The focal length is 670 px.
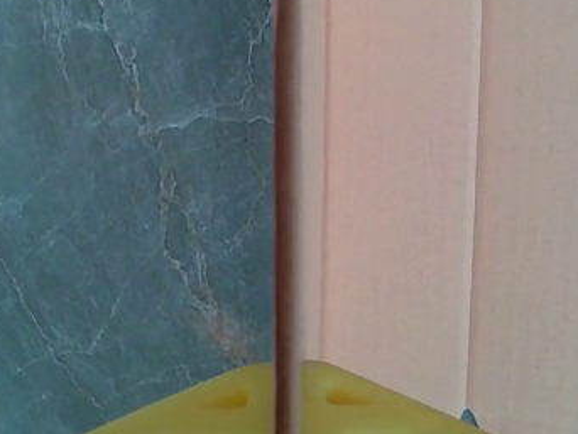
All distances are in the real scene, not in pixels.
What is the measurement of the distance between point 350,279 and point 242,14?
0.251 feet

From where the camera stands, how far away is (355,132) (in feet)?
0.557

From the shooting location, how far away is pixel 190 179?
0.187 m

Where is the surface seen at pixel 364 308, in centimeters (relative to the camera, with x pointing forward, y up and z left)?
(18.0, -2.4, -2.0)

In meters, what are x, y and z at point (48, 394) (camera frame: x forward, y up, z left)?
(0.212, -0.055, 0.075)

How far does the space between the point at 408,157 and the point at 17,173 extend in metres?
0.117

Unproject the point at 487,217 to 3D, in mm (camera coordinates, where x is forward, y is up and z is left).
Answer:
(167, 0, -49)

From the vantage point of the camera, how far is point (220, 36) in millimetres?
176

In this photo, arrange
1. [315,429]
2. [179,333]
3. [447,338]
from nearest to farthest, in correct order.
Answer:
[315,429] < [447,338] < [179,333]

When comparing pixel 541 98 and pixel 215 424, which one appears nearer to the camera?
pixel 215 424

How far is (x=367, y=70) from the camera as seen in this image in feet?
0.543

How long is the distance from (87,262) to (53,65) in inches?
2.34

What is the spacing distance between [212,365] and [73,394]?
0.048 metres

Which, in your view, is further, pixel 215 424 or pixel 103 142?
pixel 103 142

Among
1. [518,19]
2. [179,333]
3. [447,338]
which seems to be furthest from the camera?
[179,333]

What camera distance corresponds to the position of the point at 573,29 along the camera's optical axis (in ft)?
0.503

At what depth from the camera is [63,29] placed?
187 mm

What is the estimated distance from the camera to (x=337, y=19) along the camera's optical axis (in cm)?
16.4

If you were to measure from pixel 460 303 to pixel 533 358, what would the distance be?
2.2 cm

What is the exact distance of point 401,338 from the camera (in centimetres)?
17.9

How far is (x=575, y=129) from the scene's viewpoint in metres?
0.157

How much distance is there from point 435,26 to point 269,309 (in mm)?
88
